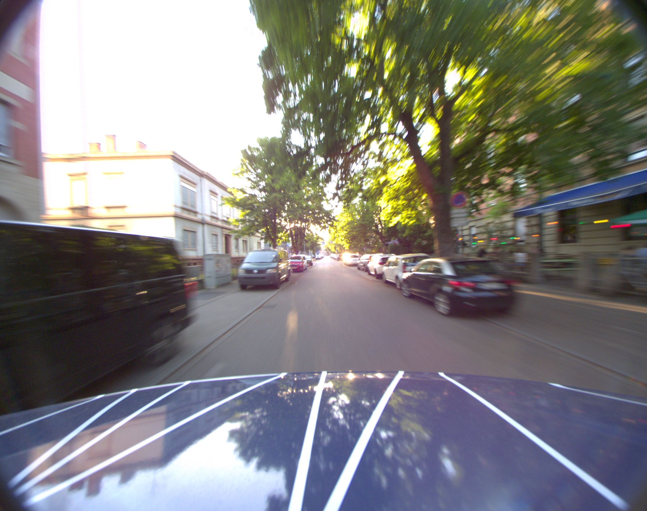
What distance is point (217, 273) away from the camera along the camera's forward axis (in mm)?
11388

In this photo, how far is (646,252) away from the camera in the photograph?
8963 millimetres

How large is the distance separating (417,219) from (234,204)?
13.1 meters

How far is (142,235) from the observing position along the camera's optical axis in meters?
17.9

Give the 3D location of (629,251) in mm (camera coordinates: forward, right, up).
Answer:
(9905, 13272, 269)

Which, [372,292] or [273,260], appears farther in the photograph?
[273,260]

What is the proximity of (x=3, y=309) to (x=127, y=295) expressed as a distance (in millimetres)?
1053

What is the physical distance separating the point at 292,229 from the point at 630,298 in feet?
79.7

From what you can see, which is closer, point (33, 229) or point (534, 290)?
point (534, 290)

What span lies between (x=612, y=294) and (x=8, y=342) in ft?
35.5

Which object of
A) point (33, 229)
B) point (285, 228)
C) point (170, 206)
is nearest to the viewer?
point (33, 229)

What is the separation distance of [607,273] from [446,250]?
4.23 m

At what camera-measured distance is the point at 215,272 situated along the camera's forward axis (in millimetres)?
11150

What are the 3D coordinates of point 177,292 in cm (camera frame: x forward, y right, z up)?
(379, -245, -57)

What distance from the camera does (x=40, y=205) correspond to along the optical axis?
31.1ft

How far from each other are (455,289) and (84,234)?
15632 mm

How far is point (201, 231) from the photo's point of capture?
2182cm

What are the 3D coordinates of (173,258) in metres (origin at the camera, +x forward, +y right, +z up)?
(3.83, -2.55, 0.00)

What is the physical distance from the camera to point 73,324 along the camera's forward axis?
223 cm

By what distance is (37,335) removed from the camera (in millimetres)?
1916

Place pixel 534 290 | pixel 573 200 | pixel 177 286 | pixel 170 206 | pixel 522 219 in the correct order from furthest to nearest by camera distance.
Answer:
pixel 170 206 > pixel 522 219 > pixel 573 200 > pixel 534 290 > pixel 177 286

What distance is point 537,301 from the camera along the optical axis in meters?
6.81
